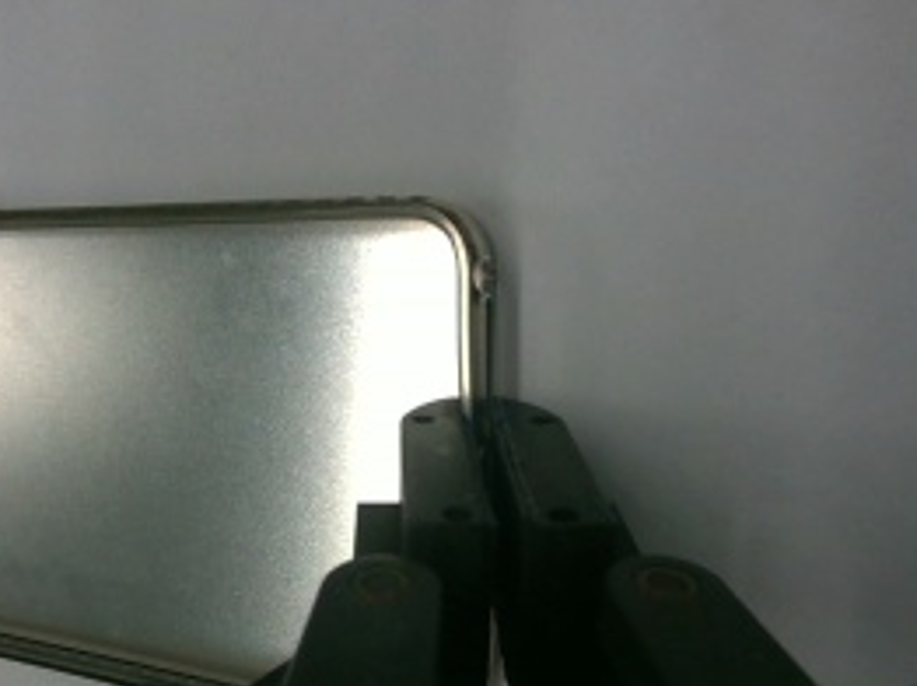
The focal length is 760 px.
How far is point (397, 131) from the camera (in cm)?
11.3
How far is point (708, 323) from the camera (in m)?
0.100
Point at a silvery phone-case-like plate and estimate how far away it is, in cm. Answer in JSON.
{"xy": [194, 348], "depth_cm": 11.4}
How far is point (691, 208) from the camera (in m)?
0.099
